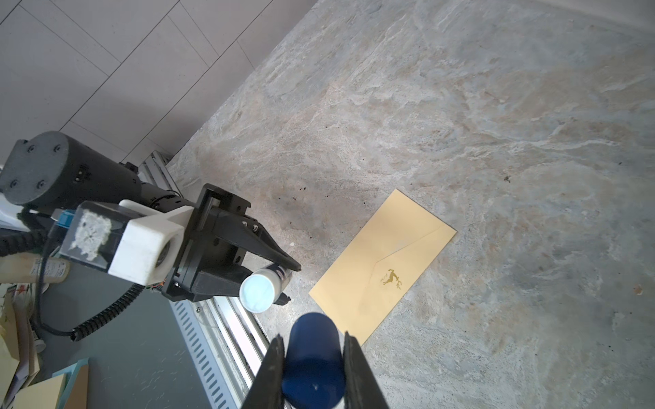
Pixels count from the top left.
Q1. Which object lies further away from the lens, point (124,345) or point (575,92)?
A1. point (124,345)

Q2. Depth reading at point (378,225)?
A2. 37.9 cm

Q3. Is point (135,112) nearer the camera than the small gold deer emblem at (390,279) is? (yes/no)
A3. no

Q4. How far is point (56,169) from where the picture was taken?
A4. 16.0 cm

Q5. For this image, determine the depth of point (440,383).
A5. 29.8 cm

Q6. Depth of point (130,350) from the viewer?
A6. 46.6 cm

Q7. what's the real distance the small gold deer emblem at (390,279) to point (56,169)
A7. 36.9 cm

